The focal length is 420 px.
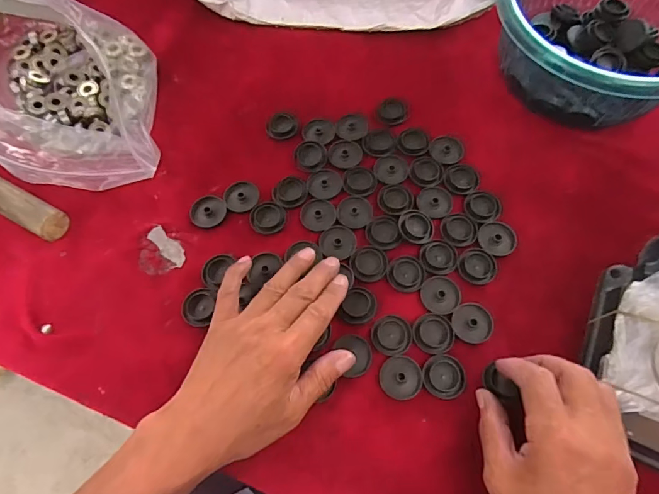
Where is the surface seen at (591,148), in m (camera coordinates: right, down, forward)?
(0.265, -0.100, 0.426)

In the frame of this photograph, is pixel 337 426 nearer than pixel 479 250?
Yes

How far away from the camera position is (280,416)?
28.7cm

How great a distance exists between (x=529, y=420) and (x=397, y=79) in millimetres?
355

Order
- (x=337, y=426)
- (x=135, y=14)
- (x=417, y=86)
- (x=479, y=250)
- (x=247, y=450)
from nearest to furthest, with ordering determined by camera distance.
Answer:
1. (x=247, y=450)
2. (x=337, y=426)
3. (x=479, y=250)
4. (x=417, y=86)
5. (x=135, y=14)

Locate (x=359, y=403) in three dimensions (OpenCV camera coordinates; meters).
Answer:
(0.024, 0.122, 0.330)

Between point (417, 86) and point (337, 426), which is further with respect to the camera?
point (417, 86)

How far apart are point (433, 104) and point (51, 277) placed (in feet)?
1.338

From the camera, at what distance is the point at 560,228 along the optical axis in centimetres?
39.2

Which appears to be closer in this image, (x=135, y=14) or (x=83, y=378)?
(x=83, y=378)

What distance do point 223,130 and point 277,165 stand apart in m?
0.079

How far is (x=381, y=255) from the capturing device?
37.6 cm

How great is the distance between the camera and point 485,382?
0.326 m

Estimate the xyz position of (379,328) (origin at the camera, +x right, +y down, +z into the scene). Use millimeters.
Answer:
(42, 67, 349)

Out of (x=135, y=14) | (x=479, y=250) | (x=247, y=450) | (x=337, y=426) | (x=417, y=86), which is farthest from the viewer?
(x=135, y=14)

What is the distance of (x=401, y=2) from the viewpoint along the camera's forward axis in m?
0.489

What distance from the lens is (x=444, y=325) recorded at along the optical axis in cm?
34.7

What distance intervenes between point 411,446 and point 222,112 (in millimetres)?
369

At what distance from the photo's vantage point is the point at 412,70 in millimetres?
461

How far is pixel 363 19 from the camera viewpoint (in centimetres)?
48.0

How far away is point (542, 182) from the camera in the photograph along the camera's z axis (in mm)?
409

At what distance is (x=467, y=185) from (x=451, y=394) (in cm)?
19.3

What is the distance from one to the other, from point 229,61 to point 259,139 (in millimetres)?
118
